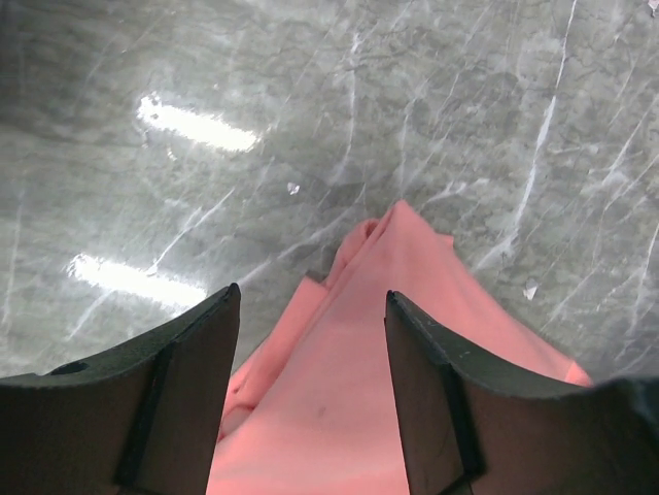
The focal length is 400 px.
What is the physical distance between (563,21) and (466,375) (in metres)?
0.262

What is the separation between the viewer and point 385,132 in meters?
0.239

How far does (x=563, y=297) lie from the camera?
282 mm

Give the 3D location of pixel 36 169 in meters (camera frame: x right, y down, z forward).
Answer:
(-0.156, -0.043, 0.213)

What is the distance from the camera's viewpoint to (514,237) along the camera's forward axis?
0.266 metres

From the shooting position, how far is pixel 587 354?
0.295m

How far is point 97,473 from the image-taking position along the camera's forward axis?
0.212 feet

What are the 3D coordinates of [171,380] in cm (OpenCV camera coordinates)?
(-3.4, 2.8, 8.7)

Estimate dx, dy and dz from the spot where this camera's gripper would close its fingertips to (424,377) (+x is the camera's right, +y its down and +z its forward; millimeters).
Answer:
(28, 11, -59)

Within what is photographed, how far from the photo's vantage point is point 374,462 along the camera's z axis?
0.284 metres

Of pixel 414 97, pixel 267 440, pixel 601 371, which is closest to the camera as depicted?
pixel 414 97

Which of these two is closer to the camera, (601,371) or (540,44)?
(540,44)

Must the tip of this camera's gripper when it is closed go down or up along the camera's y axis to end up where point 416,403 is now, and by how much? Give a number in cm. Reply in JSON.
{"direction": "down", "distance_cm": 2.0}

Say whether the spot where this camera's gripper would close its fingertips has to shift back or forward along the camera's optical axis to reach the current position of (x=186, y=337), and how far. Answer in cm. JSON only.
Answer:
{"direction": "back", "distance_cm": 5.3}

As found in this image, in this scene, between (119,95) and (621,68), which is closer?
(119,95)

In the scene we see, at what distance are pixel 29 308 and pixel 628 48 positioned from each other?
0.395 metres

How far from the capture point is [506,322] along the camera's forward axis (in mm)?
276

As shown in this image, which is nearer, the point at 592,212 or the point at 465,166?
the point at 465,166

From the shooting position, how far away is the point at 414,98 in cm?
23.7

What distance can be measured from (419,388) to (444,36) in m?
0.213

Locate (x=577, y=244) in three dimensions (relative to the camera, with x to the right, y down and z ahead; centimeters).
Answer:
(17.1, -0.4, 27.5)

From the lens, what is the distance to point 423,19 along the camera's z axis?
9.01 inches

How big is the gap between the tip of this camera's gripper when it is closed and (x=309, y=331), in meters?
0.117

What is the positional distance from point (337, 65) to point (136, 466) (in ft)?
0.703

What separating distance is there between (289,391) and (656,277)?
0.276 m

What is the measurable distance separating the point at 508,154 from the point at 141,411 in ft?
0.820

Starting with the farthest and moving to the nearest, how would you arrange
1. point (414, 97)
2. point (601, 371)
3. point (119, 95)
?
point (601, 371), point (414, 97), point (119, 95)
